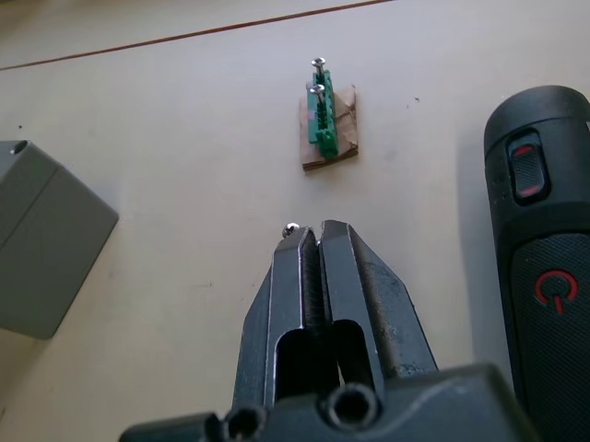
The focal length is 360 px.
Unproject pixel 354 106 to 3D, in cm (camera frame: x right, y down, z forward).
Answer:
(2.8, -5.5, 17.5)

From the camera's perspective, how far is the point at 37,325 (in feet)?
0.536

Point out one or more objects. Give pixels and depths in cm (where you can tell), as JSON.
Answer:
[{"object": "long black electric screwdriver", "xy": [539, 267], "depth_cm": 9.6}, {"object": "small screw", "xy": [292, 227]}]

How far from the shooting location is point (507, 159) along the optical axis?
118mm

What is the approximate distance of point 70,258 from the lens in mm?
174

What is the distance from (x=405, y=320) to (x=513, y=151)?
86 mm

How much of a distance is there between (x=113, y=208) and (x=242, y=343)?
16.5 cm

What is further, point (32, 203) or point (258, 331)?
point (32, 203)

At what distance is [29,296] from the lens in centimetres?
15.9

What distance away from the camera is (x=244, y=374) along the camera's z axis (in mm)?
61

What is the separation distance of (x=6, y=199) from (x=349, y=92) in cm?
15.9

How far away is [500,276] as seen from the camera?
109mm

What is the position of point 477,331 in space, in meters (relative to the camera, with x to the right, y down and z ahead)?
(0.057, 0.035, 0.112)

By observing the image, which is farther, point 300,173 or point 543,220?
point 300,173

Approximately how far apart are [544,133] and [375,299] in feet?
0.296

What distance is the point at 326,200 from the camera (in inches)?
6.08

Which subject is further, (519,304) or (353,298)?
(519,304)

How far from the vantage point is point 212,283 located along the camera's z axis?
0.500 feet
